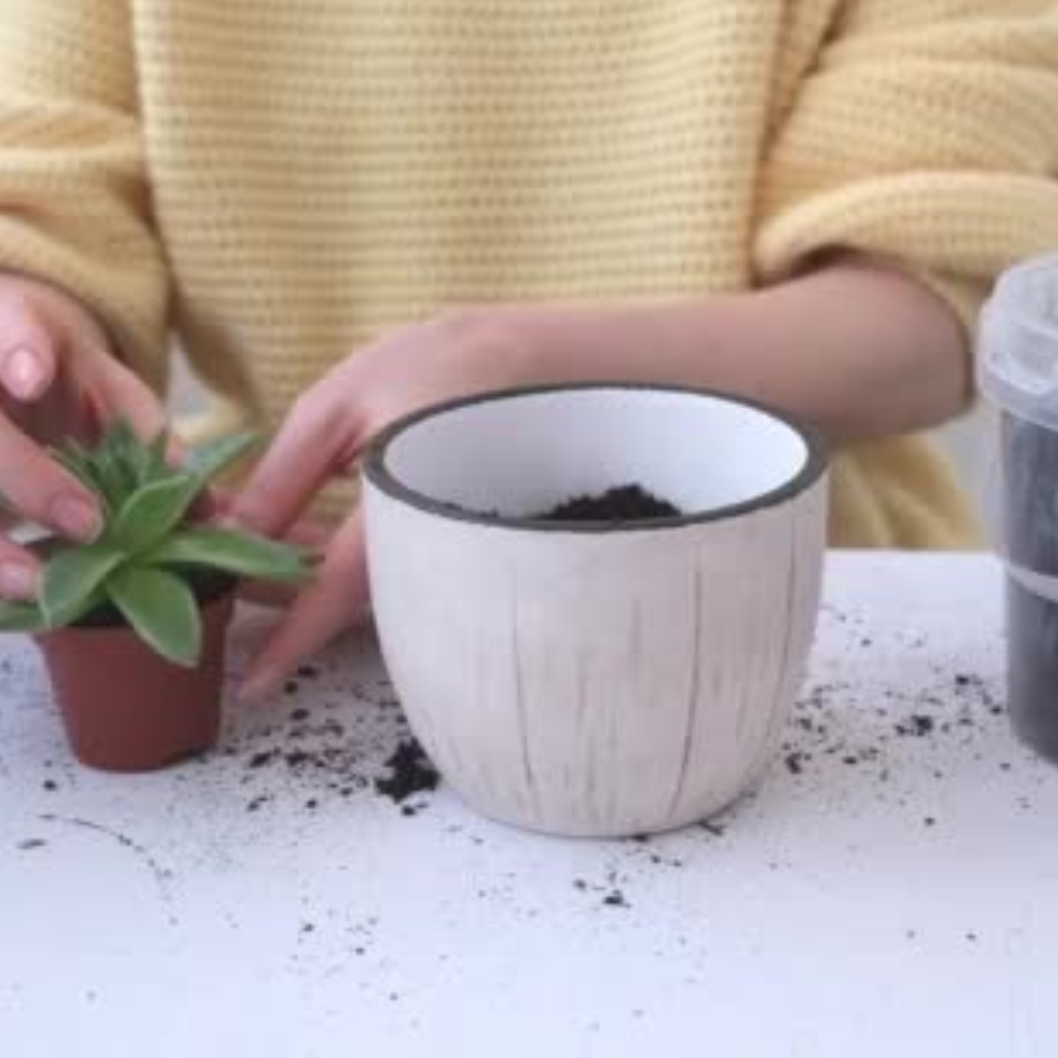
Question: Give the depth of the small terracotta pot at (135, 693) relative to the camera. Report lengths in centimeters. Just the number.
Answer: 94.7

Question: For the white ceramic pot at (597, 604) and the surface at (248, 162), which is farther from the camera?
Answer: surface at (248, 162)

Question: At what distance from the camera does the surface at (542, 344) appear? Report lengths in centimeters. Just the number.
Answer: 110.7

